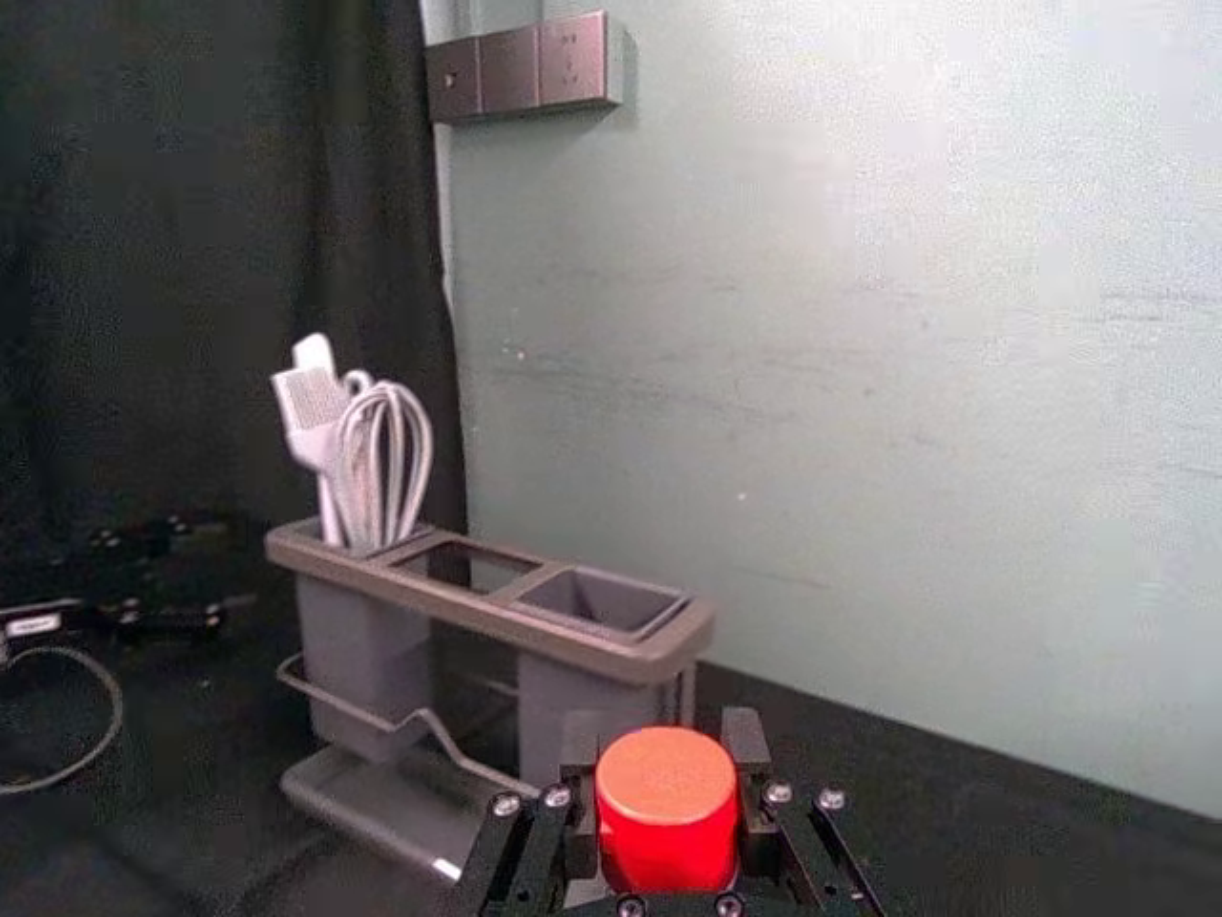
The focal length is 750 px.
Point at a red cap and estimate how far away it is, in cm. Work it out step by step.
Location: (663, 782)
Endpoints: (598, 810), (736, 810)
Size in the image = 736 - 598 = 138 px
Actual size ≈ 2.3 cm
Depth = focal length · actual size / size in the image = 750 · 2.3 / 138 = 12.5 cm
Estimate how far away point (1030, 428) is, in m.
0.696
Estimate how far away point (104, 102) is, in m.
0.718
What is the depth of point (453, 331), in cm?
105.9
